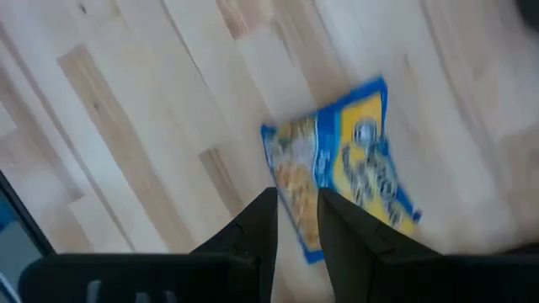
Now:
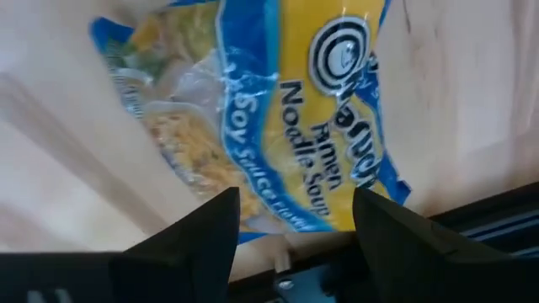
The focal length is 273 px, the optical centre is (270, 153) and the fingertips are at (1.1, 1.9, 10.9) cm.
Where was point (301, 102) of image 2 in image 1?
[350, 153]
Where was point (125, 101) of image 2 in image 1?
[268, 158]
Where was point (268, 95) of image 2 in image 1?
[335, 150]
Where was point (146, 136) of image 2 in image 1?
[272, 181]
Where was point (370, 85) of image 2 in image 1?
[384, 146]
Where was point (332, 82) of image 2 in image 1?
[363, 143]
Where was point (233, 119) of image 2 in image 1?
[318, 162]
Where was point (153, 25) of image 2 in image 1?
[287, 127]
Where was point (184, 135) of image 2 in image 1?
[295, 175]
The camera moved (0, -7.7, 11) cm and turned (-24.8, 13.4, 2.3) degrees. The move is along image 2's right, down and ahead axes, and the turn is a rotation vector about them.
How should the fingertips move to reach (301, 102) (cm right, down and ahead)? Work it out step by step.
In image 1: (350, 153)
Lens distortion: small
Without the rotation = (350, 153) rotated by (24.8, -13.4, -2.3) degrees = (285, 27)
Disparity in y = 27 - 102 = -75 px
Pixels from centre = 27 - 153 = -126 px
Depth = (focal length × move down - pixels from centre × move ahead) / disparity = (273 × (-7.7) - (-126) × 11) / (-75) = (-2102.1 - (-1386)) / (-75) = -716.1 / (-75) = 9.5 cm
Right of the camera = (x - centre x) × depth / focal length = (301 - 270) × 9.5 / 273 = 1.1 cm
Down from the camera = (y - centre y) × depth / focal length = (102 - 153) × 9.5 / 273 = -1.8 cm
Offset = (right, down, depth) - fingertips = (1.1, -1.8, 9.5) - (1.1, 1.9, 10.9) = (0.0, -3.7, -1.4) cm
Would closing now pinch that exact spot? no
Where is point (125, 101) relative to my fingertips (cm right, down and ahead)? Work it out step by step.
In image 1: (268, 158)
Lens distortion: small
Without the rotation = (268, 158) rotated by (24.8, -13.4, -2.3) degrees = (196, 32)
Disparity in x = 196 - 125 = 71 px
Pixels from centre = 196 - 270 = -74 px
Depth = (focal length × move right - pixels from centre × move ahead) / disparity = (273 × 0 - (-74) × 11) / 71 = (0 - (-814)) / 71 = 814 / 71 = 11.5 cm
Right of the camera = (x - centre x) × depth / focal length = (125 - 270) × 11.5 / 273 = -6.1 cm
Down from the camera = (y - centre y) × depth / focal length = (101 - 153) × 11.5 / 273 = -2.2 cm
Offset = (right, down, depth) - fingertips = (-6.1, -2.2, 11.5) - (1.1, 1.9, 10.9) = (-7.2, -4.1, 0.6) cm
Would closing now pinch that exact spot? no
